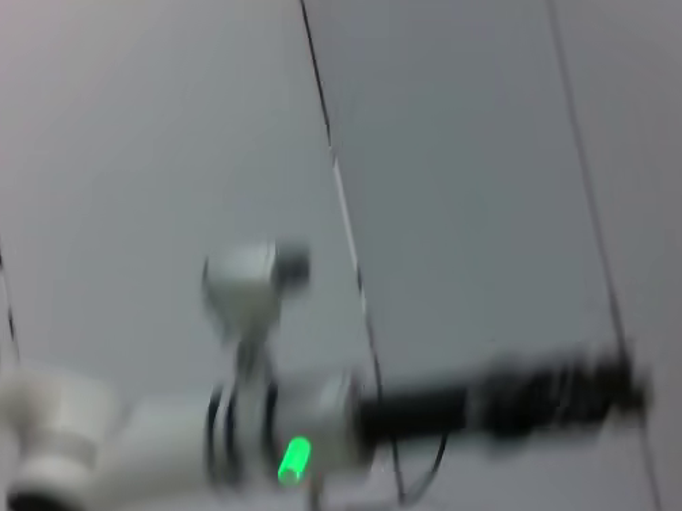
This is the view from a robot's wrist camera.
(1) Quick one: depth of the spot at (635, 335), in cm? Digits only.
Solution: 65.6
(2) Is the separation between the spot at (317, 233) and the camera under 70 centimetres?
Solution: nope
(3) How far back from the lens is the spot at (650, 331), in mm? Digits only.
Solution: 643
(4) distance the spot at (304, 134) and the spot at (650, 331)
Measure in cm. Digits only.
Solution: 49.4
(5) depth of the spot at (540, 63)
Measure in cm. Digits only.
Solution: 69.5
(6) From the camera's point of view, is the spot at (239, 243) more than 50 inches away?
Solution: nope
